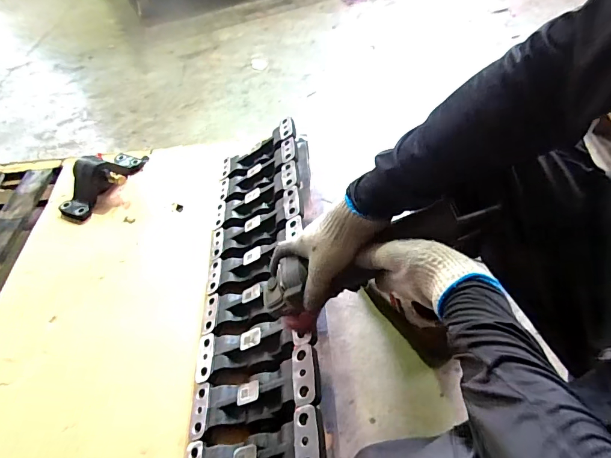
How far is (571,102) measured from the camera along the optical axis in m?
0.292

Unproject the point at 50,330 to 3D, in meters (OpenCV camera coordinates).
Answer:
(-0.479, 0.191, 0.724)

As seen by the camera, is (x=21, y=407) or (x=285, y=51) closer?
(x=21, y=407)

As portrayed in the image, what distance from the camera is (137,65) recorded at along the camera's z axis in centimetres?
152.3

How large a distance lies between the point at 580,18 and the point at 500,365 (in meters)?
0.264

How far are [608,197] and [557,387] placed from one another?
0.265m

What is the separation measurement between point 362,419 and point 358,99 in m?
1.094

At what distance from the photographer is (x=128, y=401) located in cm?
63.2

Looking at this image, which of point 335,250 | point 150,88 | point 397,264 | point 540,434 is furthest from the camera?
point 150,88

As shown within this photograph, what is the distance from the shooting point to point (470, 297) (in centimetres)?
33.0

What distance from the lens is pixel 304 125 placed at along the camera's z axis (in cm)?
133.6

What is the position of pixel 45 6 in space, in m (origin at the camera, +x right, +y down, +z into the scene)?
(-1.207, -1.034, 1.785)

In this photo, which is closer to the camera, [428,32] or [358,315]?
[358,315]

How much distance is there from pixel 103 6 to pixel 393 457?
7.305ft

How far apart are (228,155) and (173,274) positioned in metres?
0.342

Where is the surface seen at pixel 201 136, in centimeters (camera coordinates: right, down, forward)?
(-33.3, -29.8, 123.5)

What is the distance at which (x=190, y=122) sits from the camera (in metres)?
1.255

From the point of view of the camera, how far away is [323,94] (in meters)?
1.394

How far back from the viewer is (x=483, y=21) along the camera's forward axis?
160.7 centimetres

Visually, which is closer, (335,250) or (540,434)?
(540,434)

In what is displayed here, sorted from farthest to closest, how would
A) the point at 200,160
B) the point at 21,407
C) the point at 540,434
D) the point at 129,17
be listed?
the point at 129,17
the point at 200,160
the point at 21,407
the point at 540,434

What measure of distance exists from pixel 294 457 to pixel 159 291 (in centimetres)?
43.7

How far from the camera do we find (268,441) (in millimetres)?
511
